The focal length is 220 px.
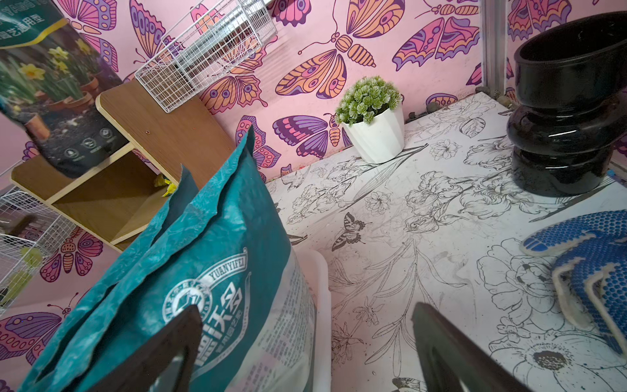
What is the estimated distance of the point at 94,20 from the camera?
539 millimetres

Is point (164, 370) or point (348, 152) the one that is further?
point (348, 152)

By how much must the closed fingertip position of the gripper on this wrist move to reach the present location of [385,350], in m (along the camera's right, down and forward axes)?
(0.097, 0.137, 0.183)

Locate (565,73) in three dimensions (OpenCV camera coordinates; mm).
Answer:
(260, -111, 221)

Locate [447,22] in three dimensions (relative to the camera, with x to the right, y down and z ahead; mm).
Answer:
(317, -359, 496)

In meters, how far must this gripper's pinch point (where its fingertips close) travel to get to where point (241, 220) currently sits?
0.074

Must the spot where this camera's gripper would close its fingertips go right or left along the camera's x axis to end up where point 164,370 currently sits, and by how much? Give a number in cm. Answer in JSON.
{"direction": "left", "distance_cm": 4.9}

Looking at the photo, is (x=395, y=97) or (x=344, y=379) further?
(x=395, y=97)

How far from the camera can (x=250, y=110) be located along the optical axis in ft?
2.108

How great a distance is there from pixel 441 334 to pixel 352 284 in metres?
0.302

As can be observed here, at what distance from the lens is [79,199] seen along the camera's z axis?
0.529 metres

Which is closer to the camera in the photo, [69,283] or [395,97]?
[395,97]

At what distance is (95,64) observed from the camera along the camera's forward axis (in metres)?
0.373

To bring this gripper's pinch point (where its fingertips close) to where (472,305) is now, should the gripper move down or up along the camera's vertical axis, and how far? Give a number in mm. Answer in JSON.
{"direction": "down", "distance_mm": 78}

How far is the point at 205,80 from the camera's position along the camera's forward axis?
1.924 ft

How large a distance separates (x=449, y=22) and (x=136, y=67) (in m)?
0.797

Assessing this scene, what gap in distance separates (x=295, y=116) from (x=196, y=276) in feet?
1.916

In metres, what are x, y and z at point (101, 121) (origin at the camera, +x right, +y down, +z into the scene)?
(-0.348, -0.111, 0.370)

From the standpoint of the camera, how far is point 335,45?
53.8 centimetres

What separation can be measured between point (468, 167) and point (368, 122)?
19.9 centimetres

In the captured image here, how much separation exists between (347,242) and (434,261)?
150mm

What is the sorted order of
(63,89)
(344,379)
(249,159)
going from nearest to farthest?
(249,159), (344,379), (63,89)

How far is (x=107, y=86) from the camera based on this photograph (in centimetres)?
38.4

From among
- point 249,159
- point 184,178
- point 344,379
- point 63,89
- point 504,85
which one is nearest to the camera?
point 249,159

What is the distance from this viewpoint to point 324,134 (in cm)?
67.5

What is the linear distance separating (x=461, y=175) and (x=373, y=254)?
0.697ft

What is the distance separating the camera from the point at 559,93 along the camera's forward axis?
23.3 cm
